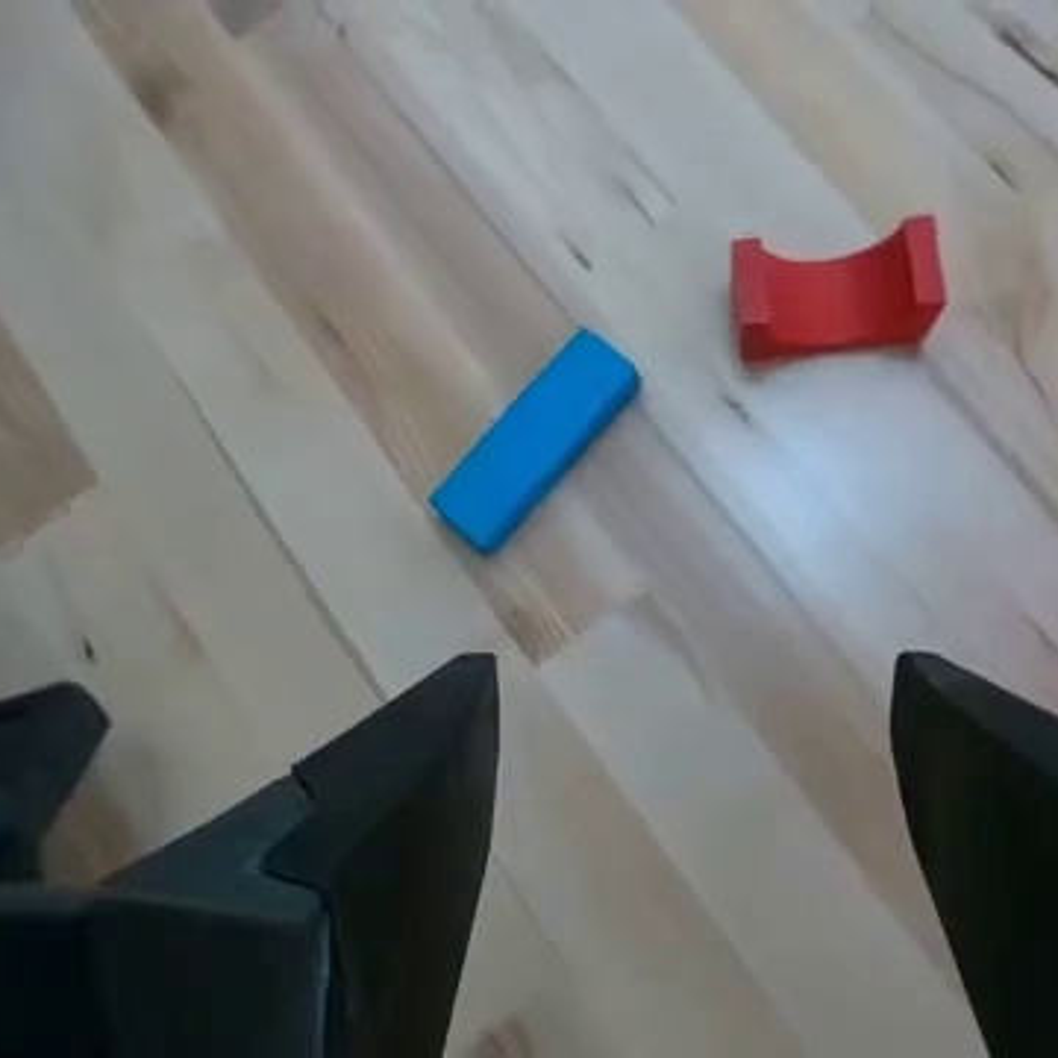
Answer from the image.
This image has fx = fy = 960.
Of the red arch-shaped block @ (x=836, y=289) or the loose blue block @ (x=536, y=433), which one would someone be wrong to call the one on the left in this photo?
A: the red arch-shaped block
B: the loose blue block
A
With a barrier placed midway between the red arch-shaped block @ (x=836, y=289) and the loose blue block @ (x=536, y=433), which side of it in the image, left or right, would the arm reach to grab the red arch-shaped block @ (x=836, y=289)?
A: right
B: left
A
